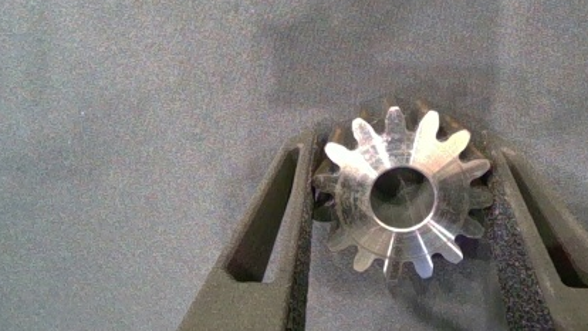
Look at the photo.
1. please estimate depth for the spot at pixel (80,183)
14.4 cm
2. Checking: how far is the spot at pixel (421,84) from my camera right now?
12.0 cm
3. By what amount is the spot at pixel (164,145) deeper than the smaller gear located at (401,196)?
2.6 cm
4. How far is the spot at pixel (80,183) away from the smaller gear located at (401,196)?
9.4 cm
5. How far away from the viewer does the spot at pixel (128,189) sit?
14.2 cm
